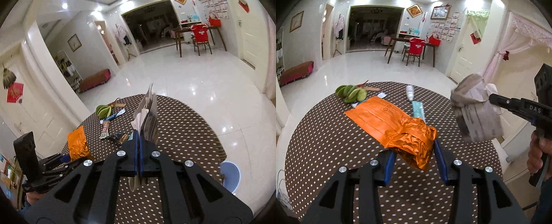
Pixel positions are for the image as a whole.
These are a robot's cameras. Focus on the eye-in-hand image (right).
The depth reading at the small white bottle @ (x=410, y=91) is 33 centimetres.
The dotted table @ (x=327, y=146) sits 16 centimetres from the camera.
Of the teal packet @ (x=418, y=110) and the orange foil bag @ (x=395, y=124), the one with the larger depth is the teal packet.
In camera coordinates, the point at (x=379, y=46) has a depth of 418 centimetres.
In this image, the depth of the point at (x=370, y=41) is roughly 429 centimetres.
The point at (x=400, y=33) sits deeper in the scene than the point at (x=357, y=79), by 167 centimetres.
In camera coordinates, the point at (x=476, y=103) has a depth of 15 centimetres.
